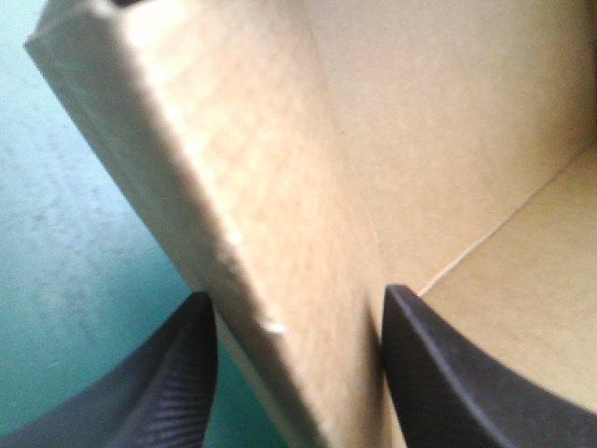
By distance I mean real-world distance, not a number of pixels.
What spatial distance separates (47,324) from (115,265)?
0.177 ft

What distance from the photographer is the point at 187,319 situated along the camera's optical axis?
3.88 inches

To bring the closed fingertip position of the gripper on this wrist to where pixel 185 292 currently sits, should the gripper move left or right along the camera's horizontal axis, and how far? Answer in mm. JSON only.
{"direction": "left", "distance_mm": 81}

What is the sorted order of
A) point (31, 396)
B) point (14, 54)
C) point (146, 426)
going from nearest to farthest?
point (146, 426) < point (31, 396) < point (14, 54)

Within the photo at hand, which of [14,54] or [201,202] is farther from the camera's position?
[14,54]

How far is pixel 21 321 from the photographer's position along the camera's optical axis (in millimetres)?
295

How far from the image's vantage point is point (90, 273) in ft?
1.042

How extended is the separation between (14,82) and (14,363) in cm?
19.6

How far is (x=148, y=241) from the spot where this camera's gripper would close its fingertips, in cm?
24.4

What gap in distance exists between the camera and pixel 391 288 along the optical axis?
114 mm

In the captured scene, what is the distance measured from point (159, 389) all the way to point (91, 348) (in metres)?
0.263

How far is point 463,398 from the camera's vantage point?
0.070 metres

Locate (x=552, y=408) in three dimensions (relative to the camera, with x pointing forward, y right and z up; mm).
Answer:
(66, 37, -29)

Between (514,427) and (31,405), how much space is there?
0.308 meters

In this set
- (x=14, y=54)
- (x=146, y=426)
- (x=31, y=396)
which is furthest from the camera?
(x=14, y=54)

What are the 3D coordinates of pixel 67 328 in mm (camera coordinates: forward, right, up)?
(303, -148, -83)

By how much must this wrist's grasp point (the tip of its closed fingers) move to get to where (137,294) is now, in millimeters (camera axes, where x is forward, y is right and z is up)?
(204, -111, -34)

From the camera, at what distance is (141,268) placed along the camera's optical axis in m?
0.330

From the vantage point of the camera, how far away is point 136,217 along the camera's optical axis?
0.340 m

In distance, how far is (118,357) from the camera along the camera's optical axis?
0.308m

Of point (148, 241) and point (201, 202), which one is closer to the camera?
point (201, 202)

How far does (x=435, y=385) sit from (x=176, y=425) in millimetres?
47

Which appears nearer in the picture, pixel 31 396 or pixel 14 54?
pixel 31 396

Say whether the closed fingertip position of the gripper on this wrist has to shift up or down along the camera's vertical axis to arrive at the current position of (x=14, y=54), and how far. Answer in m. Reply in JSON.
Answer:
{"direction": "up", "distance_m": 0.140}

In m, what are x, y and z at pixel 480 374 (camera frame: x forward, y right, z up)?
(0.077, 0.031, -0.029)

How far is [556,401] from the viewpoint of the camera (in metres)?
0.068
